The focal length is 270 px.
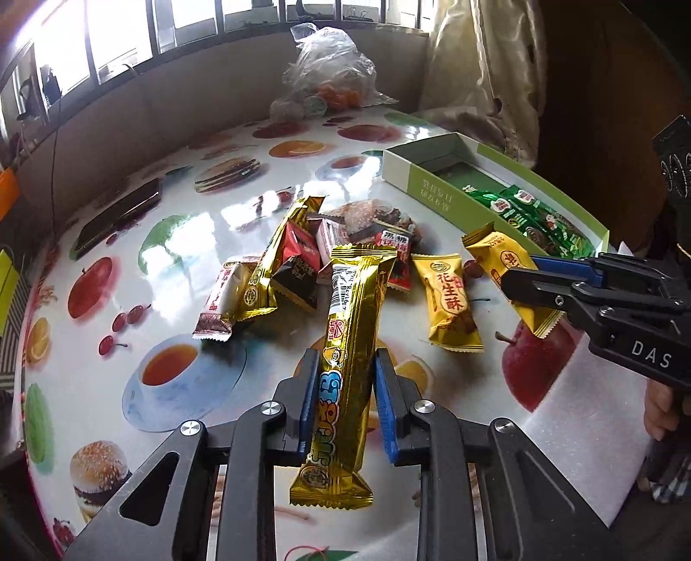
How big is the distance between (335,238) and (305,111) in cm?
38.5

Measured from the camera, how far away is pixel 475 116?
52.8 cm

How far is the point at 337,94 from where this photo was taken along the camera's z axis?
416mm

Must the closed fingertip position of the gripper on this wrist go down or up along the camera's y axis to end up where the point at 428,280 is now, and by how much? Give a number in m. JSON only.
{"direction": "up", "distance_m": 0.041}

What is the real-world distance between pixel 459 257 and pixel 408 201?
0.315 ft

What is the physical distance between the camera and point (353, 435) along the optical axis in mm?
95

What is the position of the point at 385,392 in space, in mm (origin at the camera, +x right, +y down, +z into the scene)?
(15, 37, 89)

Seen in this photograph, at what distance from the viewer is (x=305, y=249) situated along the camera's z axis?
0.588 ft

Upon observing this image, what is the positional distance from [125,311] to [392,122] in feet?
1.577

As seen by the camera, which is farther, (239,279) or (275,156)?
(275,156)

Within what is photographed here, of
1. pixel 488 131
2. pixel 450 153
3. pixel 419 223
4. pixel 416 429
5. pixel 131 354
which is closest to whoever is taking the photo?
pixel 416 429

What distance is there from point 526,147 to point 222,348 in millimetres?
796

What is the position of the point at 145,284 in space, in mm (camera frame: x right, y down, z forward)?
(-182, -5, 195)

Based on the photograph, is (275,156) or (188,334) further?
(275,156)

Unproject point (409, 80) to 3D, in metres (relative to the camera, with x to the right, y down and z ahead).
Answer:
(0.193, -0.614, 0.584)

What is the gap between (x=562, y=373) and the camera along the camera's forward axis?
0.446 ft

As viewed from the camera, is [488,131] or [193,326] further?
[488,131]

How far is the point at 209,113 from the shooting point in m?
0.408

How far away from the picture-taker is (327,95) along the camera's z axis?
40.8 cm

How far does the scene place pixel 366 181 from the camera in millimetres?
273

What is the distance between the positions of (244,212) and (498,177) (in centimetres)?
31.5

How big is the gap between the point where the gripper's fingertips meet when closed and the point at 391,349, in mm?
42

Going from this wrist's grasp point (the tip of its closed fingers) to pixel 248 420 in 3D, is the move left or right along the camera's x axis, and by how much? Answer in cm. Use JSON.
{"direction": "left", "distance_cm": 2.9}

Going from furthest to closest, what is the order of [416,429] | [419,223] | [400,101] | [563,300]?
[400,101] > [419,223] > [563,300] > [416,429]

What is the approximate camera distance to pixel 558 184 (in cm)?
65.7

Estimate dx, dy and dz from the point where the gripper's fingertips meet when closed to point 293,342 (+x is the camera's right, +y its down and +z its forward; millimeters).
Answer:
(-32, -2, 33)

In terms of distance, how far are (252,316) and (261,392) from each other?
4.8 centimetres
